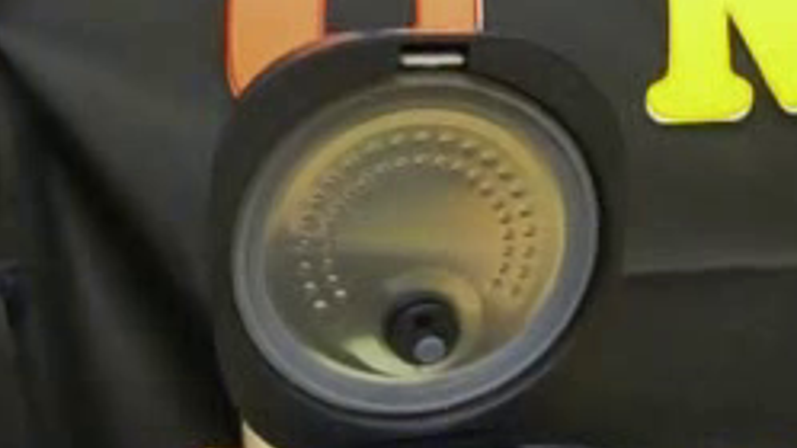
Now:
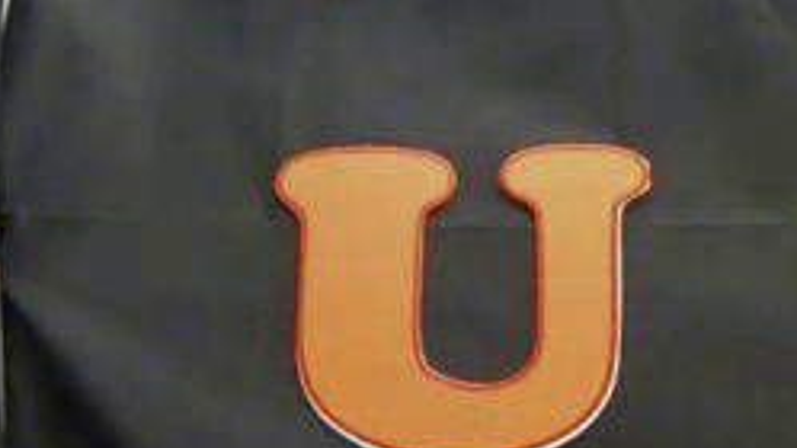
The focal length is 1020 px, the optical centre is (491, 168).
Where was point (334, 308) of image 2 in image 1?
[255, 27]
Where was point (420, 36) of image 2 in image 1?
out of view
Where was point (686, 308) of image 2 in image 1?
[533, 17]
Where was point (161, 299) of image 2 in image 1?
[116, 33]
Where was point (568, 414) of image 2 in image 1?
hidden
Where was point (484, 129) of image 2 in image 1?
out of view
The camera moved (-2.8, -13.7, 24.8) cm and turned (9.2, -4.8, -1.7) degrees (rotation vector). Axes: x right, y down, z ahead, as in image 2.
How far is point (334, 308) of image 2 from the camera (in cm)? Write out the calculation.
Same point in image 1: (255, 27)
Lens distortion: too large to triangulate
Depth ~ 86.9 cm
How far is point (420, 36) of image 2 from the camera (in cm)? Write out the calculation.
Same point in image 1: out of view, so can't triangulate
Depth ~ 92.4 cm
